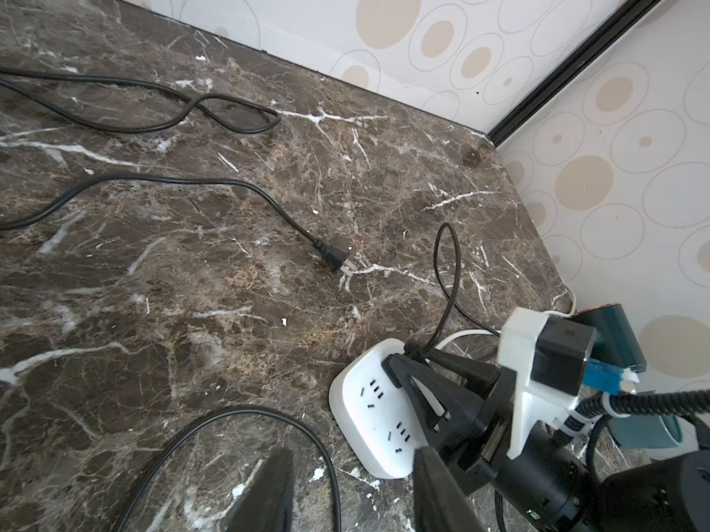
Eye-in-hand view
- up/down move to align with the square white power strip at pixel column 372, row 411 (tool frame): down by 0.13 m
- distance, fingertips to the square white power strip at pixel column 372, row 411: 0.19 m
